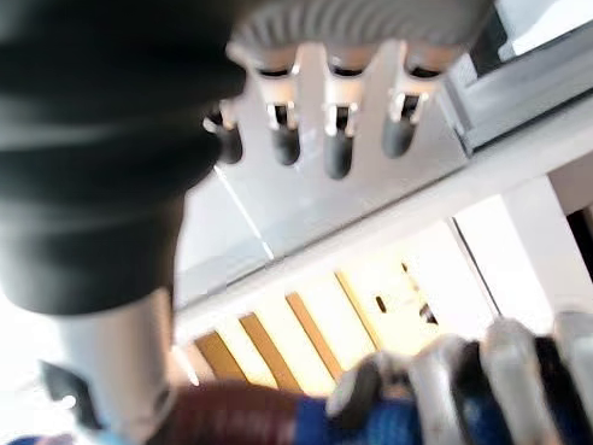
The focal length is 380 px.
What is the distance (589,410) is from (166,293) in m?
0.11

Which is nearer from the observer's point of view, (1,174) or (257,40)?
(1,174)

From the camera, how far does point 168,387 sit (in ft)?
0.30

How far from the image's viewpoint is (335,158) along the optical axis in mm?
203

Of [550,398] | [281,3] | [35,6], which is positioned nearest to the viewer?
[35,6]

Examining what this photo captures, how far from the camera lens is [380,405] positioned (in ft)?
0.38

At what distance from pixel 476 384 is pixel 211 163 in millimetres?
102

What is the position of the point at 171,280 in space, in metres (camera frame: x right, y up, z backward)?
(-0.025, -0.011, -0.074)

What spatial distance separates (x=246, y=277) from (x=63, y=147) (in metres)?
0.40

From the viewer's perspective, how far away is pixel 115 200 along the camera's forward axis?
0.180ft

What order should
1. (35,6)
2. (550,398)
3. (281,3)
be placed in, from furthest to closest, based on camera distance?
(550,398) → (281,3) → (35,6)

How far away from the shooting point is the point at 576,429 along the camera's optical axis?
100 mm

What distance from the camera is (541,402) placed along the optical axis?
0.10 meters

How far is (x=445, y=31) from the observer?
87 millimetres

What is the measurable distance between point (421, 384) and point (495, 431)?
0.02 meters

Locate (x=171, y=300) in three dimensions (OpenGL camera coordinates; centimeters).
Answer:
(-2.6, -1.6, -7.8)

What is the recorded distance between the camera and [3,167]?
0.162 ft

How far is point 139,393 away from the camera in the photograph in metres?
0.08

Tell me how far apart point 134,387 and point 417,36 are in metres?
0.10

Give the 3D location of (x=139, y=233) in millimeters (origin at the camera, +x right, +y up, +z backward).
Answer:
(-26, -2, -62)

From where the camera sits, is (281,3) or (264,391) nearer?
(281,3)

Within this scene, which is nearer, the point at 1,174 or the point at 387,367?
the point at 1,174
